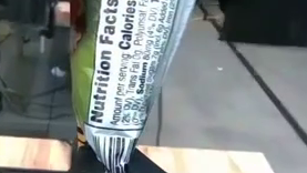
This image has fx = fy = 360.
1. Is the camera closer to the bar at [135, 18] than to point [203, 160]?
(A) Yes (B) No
A
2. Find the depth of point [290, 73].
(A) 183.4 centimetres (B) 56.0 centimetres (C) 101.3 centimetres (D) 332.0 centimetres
D
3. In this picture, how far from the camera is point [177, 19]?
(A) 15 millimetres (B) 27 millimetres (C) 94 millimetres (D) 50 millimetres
C
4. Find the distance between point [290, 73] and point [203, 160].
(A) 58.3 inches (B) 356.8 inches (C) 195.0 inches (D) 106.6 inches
D
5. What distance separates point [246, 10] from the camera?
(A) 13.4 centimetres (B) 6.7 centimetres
A
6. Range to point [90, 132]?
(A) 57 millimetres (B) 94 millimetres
B
